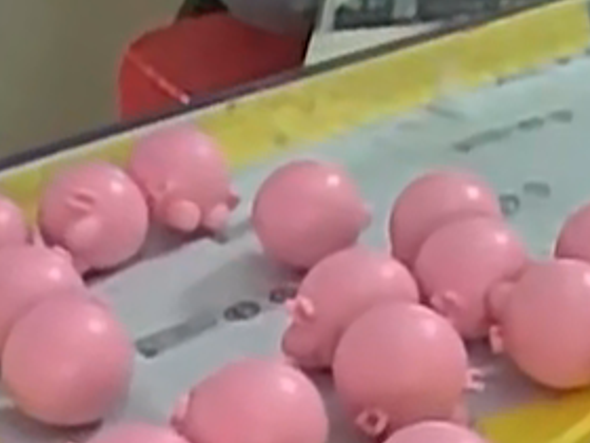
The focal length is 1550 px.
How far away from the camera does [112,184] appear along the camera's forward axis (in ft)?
1.400

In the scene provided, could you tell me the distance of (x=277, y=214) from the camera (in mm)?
418

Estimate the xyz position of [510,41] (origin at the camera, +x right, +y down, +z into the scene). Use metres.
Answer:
(0.073, -0.061, 0.528)

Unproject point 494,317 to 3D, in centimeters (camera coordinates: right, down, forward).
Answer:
(4.7, 2.3, 36.9)

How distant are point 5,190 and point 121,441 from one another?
5.67 inches

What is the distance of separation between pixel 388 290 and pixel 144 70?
106.7cm

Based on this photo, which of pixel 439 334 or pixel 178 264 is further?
pixel 178 264

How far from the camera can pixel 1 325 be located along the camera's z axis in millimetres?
389

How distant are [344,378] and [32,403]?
0.079 metres

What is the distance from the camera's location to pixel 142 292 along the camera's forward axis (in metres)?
0.429

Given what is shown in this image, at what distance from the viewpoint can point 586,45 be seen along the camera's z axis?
21.78 inches

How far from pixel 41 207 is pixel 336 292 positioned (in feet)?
0.343

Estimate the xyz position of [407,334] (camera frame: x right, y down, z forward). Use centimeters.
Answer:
(2.4, 2.4, 33.7)

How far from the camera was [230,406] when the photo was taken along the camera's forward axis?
0.321 meters

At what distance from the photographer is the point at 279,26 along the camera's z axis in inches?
49.30

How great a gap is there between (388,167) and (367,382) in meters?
0.154

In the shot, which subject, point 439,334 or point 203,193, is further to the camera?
point 203,193

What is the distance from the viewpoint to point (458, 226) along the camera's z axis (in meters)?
0.387

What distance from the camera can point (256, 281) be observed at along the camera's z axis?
420mm
